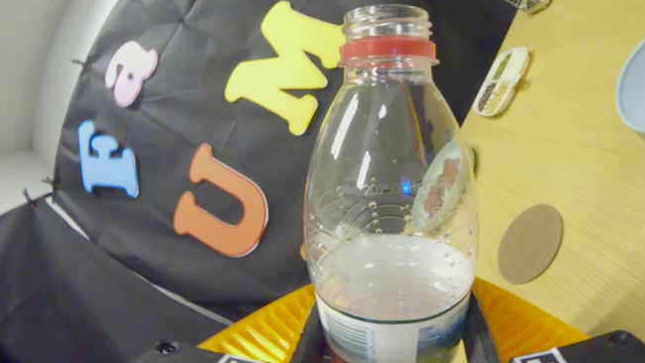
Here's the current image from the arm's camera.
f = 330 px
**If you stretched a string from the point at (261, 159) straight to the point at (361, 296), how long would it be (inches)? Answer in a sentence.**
My estimate is 31.7 inches.

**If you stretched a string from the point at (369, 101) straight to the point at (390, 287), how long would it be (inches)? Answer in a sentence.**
My estimate is 2.6 inches.

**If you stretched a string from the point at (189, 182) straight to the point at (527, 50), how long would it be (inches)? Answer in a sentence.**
My estimate is 38.7 inches.

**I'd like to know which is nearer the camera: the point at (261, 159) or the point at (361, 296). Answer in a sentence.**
That's the point at (361, 296).

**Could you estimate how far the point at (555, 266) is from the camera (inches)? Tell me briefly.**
Maybe 10.2 inches.

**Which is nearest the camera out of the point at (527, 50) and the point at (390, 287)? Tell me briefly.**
The point at (390, 287), it seems.

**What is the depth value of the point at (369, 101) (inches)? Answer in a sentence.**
The depth is 3.8 inches.

